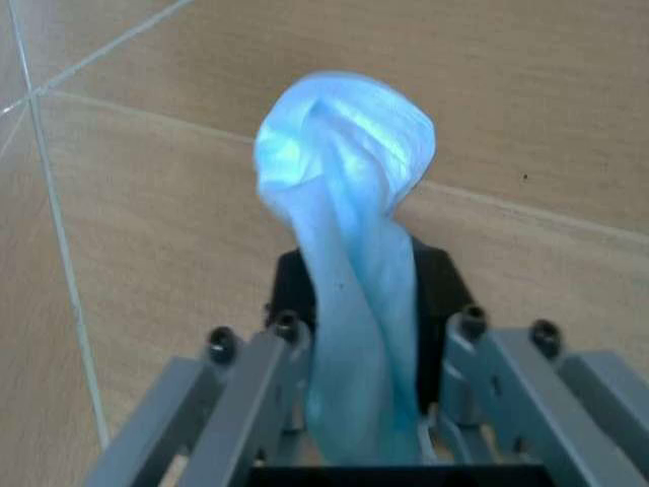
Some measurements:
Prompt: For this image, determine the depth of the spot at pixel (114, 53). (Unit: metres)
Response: approx. 0.173 metres

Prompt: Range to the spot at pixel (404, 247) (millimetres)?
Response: approx. 112 millimetres

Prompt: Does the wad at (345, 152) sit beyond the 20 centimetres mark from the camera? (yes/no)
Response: no

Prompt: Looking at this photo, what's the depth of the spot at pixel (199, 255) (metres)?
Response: approx. 0.136 metres

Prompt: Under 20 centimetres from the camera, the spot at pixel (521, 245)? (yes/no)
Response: yes

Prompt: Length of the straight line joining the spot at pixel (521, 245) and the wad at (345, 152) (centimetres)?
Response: approx. 7.3 centimetres

